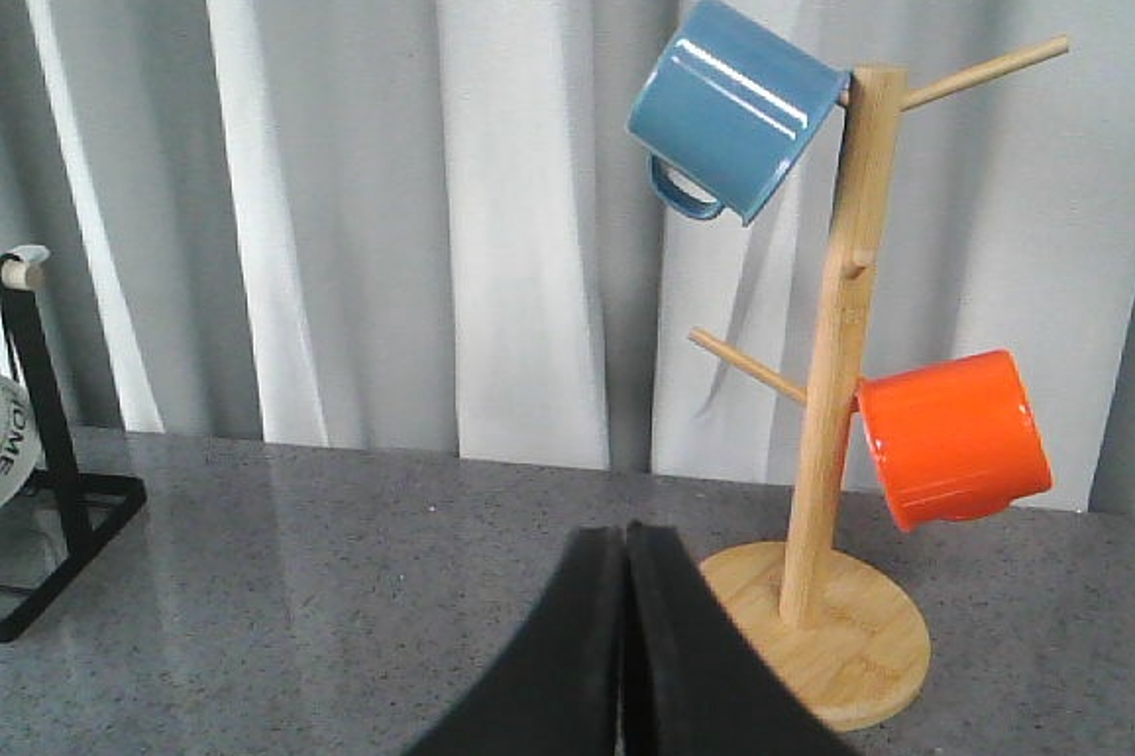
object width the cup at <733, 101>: 6.7 cm
